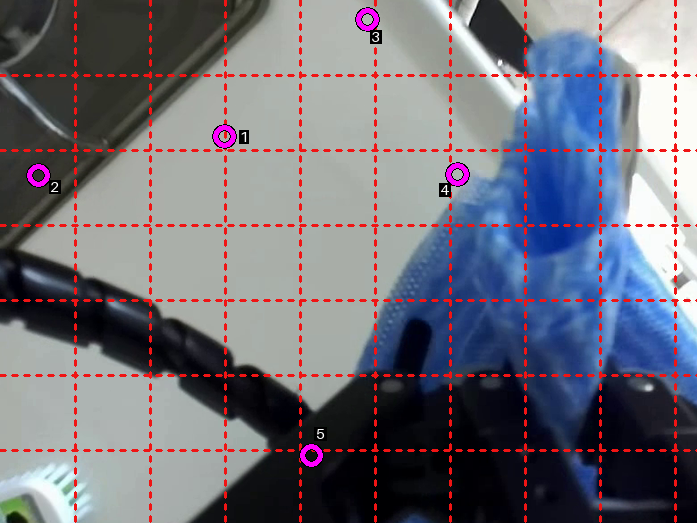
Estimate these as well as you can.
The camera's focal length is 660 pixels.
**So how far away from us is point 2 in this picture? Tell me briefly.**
Around 0.34 m.

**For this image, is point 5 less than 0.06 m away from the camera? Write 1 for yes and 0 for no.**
0

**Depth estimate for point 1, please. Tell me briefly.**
Its depth is about 0.32 m.

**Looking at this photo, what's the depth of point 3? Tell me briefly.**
Around 0.30 m.

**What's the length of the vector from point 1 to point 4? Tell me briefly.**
The distance is about 0.11 m.

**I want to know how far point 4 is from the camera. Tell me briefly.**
Around 0.31 m.

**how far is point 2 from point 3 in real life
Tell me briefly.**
That's roughly 0.17 m.

